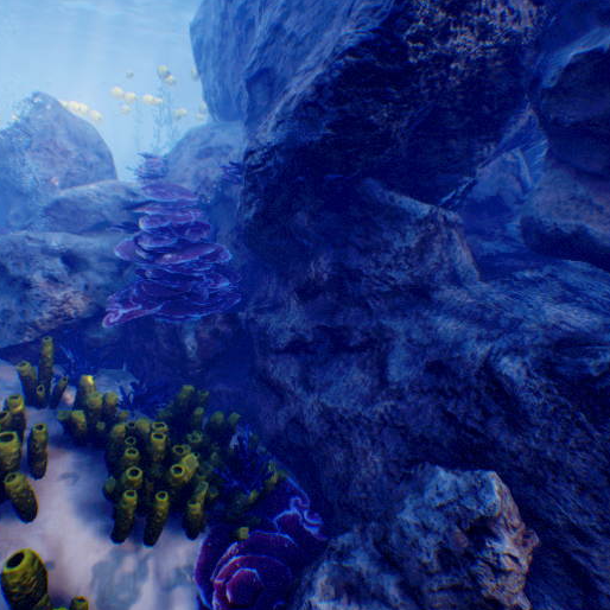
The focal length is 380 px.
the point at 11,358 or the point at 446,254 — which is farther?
the point at 11,358

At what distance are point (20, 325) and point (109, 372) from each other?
4.40ft

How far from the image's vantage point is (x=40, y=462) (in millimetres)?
3095

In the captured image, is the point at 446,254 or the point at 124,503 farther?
the point at 446,254

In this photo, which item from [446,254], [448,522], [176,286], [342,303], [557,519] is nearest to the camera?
[448,522]

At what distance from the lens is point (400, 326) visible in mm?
4032

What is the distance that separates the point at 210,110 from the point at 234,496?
10445 millimetres

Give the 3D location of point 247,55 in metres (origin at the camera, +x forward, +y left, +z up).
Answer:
(7.55, 1.19, 5.14)

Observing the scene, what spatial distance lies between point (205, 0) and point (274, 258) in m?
9.48

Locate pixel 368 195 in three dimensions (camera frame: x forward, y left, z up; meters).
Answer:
(4.25, -0.70, 1.24)

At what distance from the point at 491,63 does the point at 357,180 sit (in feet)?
5.04

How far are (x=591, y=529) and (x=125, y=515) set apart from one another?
325 centimetres

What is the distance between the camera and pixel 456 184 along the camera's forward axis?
170 inches

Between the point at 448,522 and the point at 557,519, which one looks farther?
the point at 557,519

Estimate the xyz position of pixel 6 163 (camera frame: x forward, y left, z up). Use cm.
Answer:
(846, 703, 334)

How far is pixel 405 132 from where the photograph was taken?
3610mm

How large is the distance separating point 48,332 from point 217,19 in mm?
7946

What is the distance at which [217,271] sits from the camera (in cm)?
575

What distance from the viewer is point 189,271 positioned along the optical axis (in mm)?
4836

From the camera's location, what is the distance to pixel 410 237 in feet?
13.4

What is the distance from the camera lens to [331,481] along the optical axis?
3908mm

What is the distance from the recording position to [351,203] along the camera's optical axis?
14.6 ft

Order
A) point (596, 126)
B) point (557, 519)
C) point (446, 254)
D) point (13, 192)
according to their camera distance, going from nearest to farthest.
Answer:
point (557, 519) → point (596, 126) → point (446, 254) → point (13, 192)
